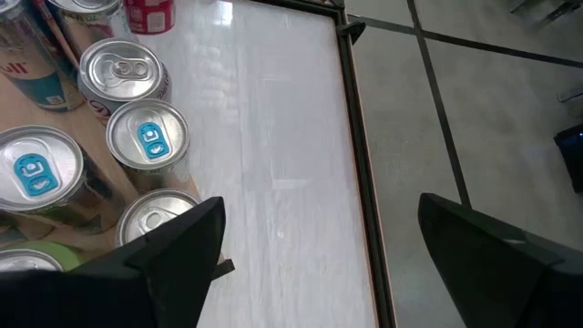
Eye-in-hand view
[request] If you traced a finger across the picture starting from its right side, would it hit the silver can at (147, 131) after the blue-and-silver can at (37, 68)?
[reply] no
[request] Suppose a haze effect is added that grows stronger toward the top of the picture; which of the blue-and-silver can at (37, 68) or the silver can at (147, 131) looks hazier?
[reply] the blue-and-silver can
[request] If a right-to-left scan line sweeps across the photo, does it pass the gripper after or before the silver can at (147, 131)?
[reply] before
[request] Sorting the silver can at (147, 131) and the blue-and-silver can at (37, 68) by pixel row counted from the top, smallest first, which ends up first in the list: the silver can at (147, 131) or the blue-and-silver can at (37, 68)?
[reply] the blue-and-silver can
